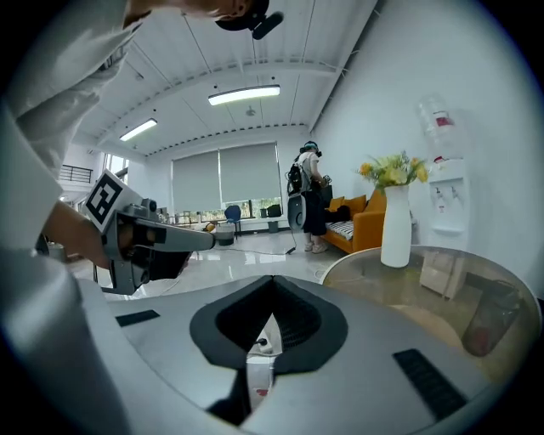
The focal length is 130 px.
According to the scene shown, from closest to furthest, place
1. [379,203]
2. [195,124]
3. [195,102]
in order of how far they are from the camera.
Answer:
[379,203], [195,102], [195,124]

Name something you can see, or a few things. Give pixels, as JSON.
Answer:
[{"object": "vase", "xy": [395, 230]}]

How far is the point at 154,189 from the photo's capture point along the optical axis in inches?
138.28

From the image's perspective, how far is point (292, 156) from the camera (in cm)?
343.1

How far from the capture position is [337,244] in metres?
1.312

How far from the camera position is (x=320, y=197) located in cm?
150.8

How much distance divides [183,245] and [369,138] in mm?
2102

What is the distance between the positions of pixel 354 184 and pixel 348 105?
1.303 metres

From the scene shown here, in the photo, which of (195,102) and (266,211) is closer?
(195,102)

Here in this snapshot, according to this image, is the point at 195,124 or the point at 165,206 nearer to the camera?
the point at 195,124

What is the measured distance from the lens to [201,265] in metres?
1.506

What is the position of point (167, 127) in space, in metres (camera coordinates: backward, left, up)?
(-2.375, 2.708, 2.178)

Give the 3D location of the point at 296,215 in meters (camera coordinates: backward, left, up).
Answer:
(-1.674, -0.298, -0.027)

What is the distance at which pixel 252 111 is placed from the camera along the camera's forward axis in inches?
82.42

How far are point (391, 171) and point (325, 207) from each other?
8.358ft

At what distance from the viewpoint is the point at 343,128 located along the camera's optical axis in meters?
1.860

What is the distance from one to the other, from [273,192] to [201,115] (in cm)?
268.0

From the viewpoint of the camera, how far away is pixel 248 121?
294.7cm
